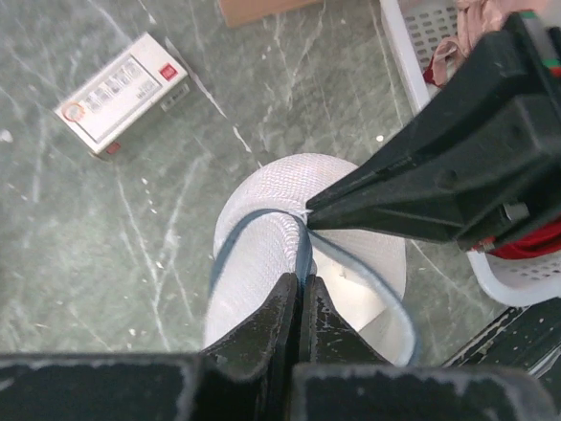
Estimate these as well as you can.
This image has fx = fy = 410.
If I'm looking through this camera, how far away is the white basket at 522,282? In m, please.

0.336 m.

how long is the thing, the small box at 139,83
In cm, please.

Roughly 11.1 cm.

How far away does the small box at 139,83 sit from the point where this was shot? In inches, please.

Estimated at 14.6 in.

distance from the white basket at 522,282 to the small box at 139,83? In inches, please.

Around 14.8 in, point to point.

